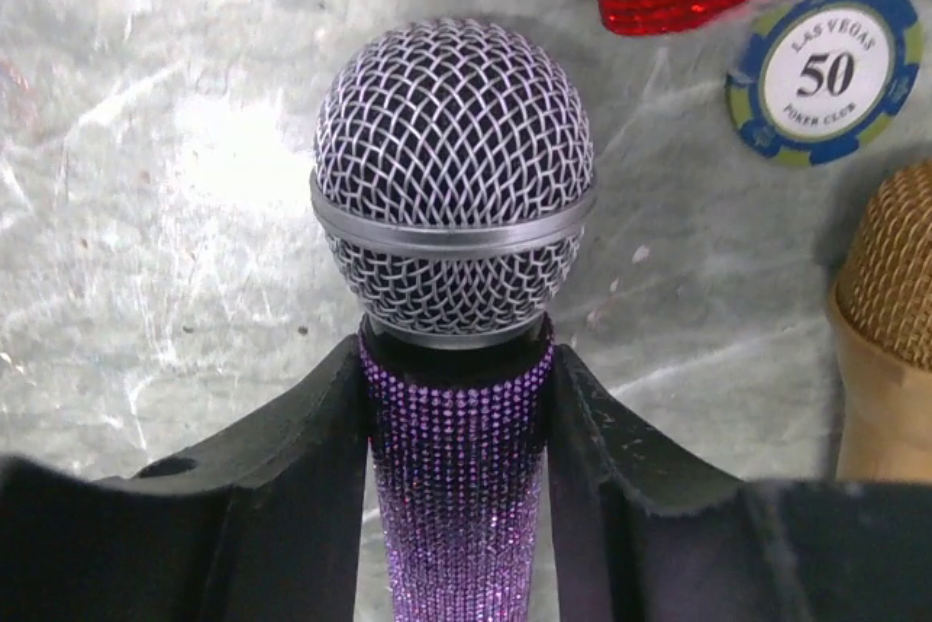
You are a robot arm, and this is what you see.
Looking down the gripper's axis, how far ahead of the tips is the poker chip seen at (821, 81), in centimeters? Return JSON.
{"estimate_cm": 3.5}
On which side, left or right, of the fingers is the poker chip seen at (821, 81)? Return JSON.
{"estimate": "right"}
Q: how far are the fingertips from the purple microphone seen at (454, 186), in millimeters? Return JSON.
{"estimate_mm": 63}
